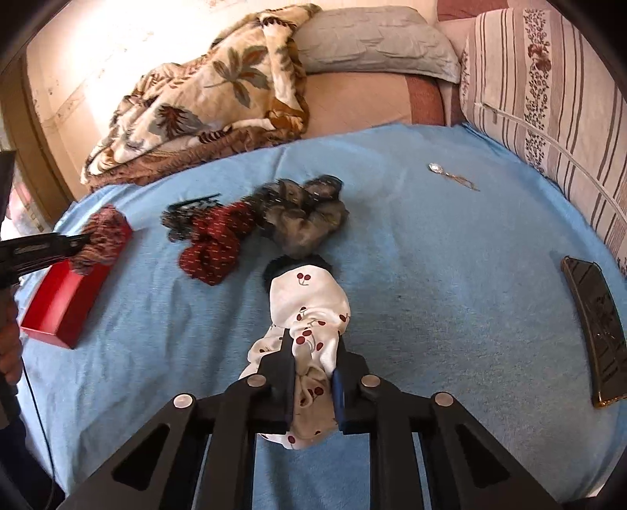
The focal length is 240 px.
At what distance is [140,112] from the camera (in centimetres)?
43.0

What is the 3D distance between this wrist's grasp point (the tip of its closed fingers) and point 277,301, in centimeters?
2.9

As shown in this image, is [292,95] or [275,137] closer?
[292,95]

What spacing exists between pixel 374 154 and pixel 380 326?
295mm

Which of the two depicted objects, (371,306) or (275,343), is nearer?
(275,343)

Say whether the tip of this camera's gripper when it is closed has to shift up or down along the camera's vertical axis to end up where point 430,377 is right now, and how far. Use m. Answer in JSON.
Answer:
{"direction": "down", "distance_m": 0.029}

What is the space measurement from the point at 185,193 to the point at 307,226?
30.2cm

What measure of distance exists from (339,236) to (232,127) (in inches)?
16.42

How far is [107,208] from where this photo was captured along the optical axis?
0.173 meters

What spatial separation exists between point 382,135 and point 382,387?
466 millimetres

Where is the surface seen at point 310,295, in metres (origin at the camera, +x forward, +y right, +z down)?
(0.115, 0.000, 0.012)

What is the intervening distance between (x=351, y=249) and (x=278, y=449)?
0.169 m

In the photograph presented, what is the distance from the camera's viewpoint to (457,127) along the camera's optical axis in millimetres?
423

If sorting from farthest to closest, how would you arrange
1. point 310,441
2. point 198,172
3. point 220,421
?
point 198,172 > point 310,441 > point 220,421

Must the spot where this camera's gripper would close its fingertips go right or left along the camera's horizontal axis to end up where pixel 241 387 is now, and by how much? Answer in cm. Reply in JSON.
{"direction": "left", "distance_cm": 2.4}

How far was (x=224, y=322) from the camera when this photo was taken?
0.601 ft

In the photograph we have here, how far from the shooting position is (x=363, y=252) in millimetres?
208

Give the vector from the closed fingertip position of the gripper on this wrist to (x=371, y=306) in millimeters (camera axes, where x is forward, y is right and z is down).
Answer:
(41, 44, -11)

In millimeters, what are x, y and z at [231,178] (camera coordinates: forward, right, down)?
(377, -134, -158)

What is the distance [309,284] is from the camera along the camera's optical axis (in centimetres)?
11.6

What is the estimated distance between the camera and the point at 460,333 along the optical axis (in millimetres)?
138

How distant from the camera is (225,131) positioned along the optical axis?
0.451m

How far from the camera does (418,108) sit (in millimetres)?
428

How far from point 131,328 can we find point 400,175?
369mm

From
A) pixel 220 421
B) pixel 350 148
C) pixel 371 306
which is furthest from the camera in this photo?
pixel 350 148

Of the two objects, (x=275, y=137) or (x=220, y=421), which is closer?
(x=220, y=421)

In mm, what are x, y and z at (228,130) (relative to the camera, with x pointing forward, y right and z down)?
(452, -182, -316)
